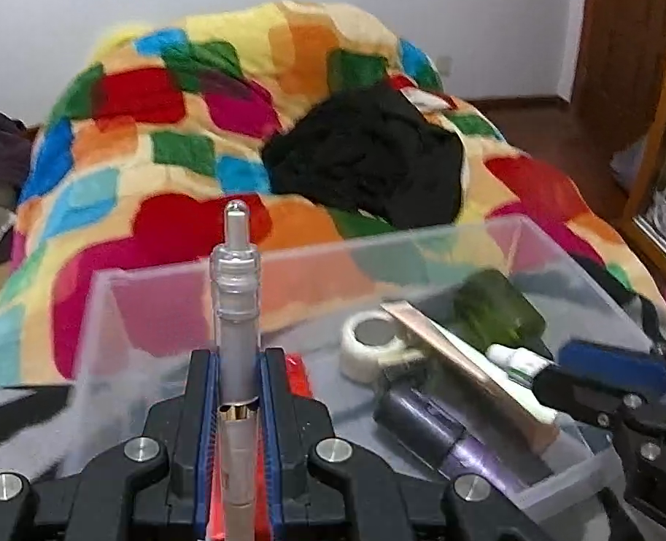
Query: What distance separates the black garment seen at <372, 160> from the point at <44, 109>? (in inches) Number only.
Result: 54.5
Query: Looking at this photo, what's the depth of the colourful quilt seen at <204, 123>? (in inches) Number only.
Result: 26.4
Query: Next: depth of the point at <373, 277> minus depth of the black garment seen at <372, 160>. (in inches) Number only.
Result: -15.3
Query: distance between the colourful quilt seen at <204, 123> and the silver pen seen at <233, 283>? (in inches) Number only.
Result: 25.2
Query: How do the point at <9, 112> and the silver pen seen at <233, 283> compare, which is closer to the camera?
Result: silver pen seen at <233, 283>
